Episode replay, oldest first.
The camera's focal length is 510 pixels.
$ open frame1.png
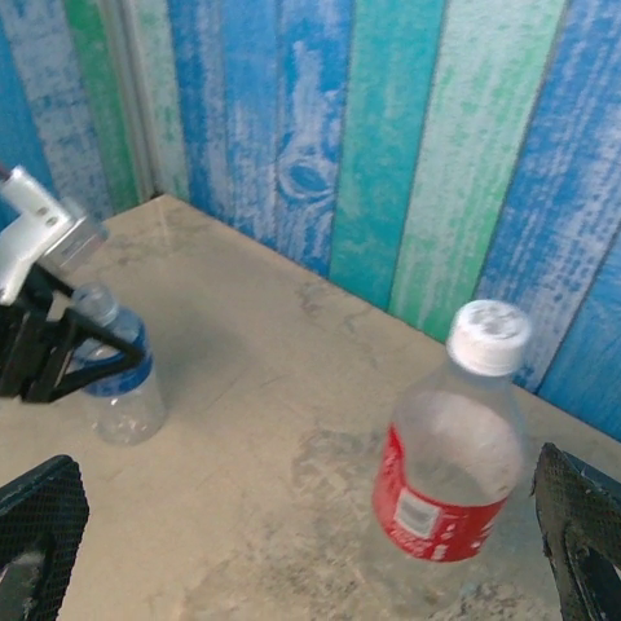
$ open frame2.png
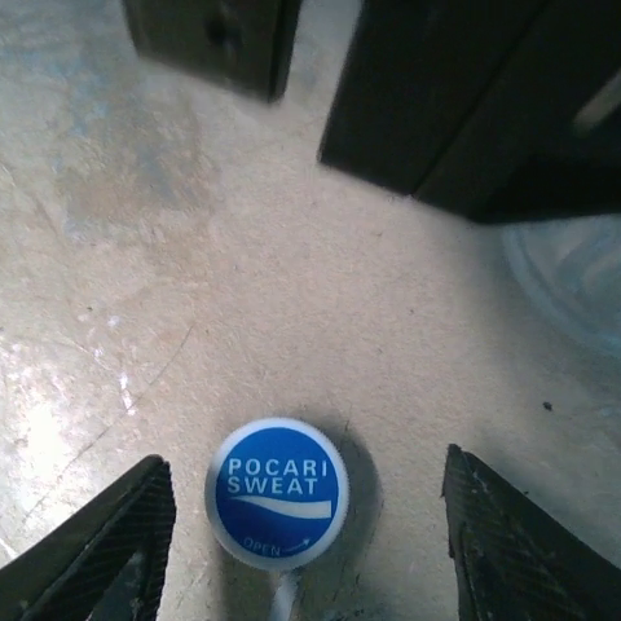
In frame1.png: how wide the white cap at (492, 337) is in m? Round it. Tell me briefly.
The white cap at (492, 337): about 0.03 meters.
